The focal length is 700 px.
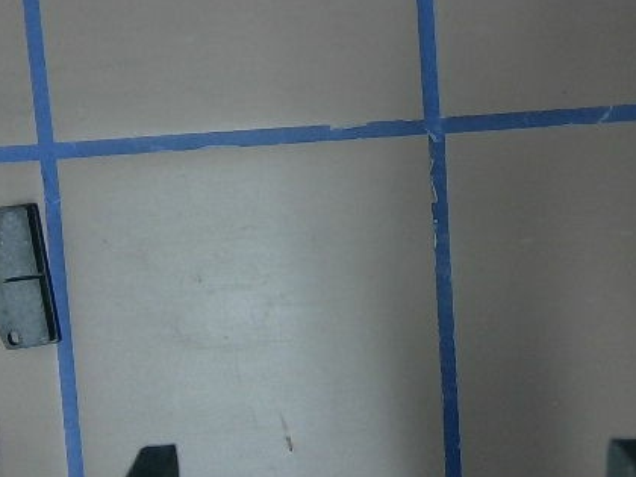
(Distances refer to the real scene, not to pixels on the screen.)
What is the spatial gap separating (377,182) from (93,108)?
0.599ft

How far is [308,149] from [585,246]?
18.2 centimetres

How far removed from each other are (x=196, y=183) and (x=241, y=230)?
1.60 inches

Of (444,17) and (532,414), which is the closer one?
(444,17)

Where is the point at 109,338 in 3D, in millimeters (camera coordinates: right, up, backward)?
(-132, -63, -454)

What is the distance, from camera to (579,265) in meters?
0.433

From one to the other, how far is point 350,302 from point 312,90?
134mm

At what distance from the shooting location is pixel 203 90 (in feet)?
1.415

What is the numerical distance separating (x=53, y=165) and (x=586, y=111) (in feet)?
1.086

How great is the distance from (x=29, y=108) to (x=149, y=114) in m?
0.075

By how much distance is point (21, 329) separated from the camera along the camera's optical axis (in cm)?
44.5

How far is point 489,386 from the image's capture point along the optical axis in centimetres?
44.6

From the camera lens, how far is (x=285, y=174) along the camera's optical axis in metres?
0.435

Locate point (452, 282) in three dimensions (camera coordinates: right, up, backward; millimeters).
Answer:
(84, -27, -439)

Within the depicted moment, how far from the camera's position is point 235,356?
0.451 metres

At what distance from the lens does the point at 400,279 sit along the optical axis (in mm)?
440

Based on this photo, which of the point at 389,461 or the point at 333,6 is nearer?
the point at 333,6

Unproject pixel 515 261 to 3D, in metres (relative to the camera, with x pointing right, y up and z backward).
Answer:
(0.123, -0.014, -0.435)

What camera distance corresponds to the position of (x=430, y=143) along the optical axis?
428 mm

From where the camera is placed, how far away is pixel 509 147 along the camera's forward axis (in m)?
0.426

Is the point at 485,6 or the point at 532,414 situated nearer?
the point at 485,6
